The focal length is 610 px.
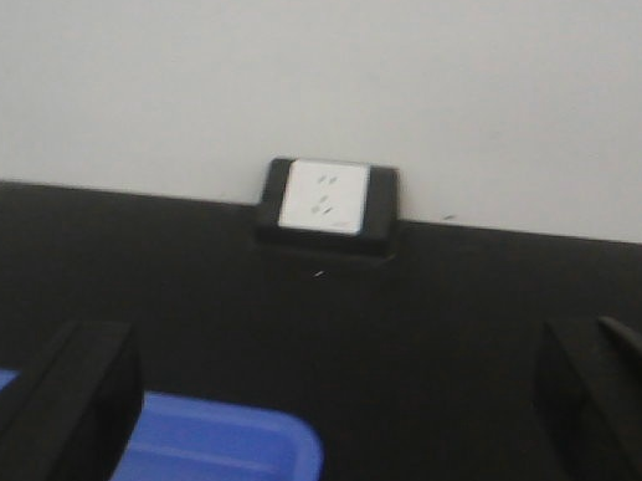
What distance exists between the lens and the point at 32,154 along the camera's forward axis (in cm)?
79.4

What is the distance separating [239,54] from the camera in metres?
0.660

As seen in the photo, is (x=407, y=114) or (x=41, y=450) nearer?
(x=41, y=450)

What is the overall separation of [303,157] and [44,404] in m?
0.623

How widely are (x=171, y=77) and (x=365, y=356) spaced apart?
391 mm

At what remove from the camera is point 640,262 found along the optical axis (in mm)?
620

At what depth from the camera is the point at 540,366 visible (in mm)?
112

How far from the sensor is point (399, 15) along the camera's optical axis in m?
0.600

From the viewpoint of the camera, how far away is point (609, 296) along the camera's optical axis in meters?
0.575

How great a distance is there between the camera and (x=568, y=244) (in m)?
0.653

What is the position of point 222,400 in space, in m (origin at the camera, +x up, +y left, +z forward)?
(-0.121, 0.074, 0.477)

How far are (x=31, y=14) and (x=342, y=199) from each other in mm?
412

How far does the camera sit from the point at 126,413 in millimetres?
109

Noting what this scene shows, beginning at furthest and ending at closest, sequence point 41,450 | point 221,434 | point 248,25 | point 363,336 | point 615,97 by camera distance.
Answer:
point 248,25, point 615,97, point 363,336, point 221,434, point 41,450

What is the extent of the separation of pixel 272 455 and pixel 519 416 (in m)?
0.183

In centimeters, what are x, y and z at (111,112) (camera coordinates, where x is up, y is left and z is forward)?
(15.3, 25.0, 73.5)

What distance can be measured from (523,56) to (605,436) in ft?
1.865

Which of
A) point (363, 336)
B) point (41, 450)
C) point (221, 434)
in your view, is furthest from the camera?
point (363, 336)

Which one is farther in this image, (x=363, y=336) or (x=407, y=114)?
(x=407, y=114)

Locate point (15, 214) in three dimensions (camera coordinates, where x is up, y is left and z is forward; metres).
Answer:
(0.032, 0.358, 0.738)

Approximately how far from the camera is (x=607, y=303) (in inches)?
22.30

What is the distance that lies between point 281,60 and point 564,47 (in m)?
0.287

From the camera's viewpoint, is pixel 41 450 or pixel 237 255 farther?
pixel 237 255
